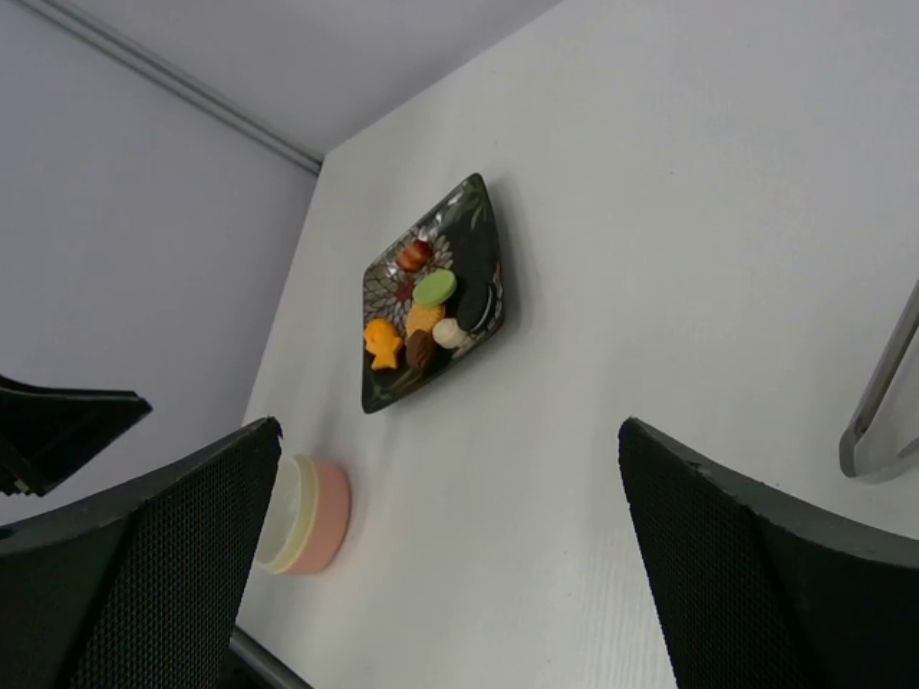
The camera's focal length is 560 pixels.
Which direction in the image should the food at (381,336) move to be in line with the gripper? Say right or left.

right

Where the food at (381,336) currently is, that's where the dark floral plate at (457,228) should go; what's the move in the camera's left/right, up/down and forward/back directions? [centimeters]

7.6 centimetres to the left, 10.6 centimetres down, 0.6 centimetres forward

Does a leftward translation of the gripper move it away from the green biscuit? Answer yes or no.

no

